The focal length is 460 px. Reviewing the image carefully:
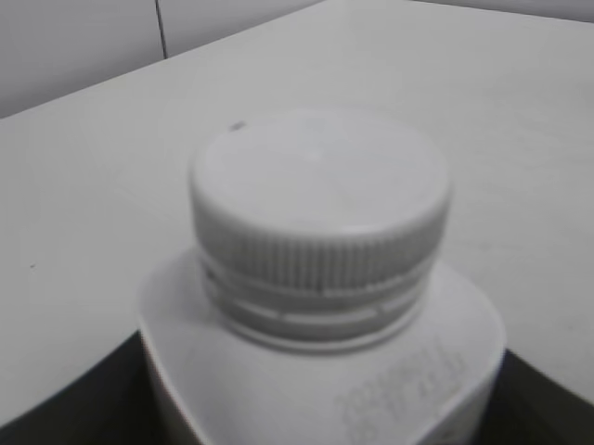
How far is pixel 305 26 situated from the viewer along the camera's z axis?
53.2 centimetres

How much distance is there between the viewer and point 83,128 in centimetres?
32.2

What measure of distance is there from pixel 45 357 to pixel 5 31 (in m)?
0.299

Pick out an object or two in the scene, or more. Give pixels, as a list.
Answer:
- cap [320,198]
- sloped shoulders [306,381]

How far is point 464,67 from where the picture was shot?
0.421 meters

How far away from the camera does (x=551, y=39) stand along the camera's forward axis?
49.0 cm

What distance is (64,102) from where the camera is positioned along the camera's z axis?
0.358 m

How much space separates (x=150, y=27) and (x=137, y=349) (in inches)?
17.14

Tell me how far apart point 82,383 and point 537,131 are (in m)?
0.324

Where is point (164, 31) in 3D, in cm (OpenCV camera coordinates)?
(-13.5, -18.0, 46.9)

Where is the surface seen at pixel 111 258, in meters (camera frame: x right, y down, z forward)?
(-0.086, 0.024, 0.214)

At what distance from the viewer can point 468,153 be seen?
29.2 centimetres

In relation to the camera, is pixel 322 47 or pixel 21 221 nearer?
pixel 21 221

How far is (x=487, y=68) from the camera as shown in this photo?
0.419 m

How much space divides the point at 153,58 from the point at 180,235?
11.94 inches

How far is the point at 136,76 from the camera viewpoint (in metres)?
0.405

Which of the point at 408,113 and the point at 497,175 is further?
the point at 408,113
